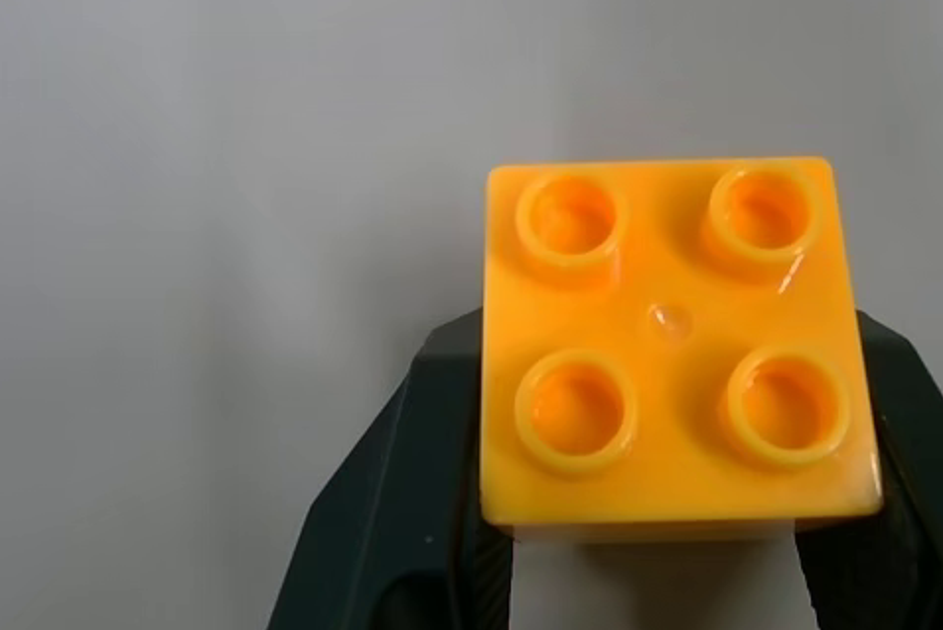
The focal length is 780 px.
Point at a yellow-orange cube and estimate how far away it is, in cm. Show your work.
Location: (677, 392)
Opposite edges: (484, 354), (859, 343)
Apparent size = sqrt((859 - 484)^2 + (354 - 343)^2) = 375 px
True size ≈ 3.3 cm
Depth = focal length * true size / apparent size = 780 * 3.3 / 375 = 6.9 cm
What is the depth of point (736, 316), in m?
0.070
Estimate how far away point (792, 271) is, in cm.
7.1
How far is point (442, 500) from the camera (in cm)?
6.2
